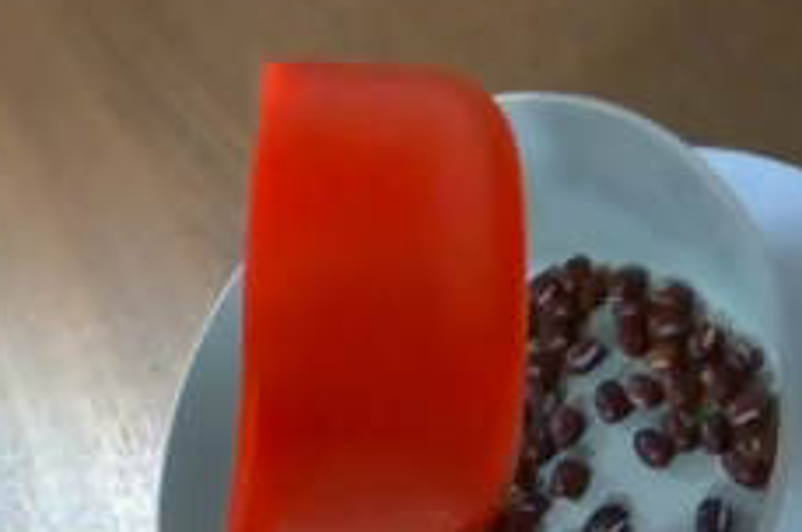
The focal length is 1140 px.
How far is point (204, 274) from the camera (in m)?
0.382
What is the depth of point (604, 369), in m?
0.213
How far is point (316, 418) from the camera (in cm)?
9.7
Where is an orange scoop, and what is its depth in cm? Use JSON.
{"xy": [386, 180], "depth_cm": 10.3}
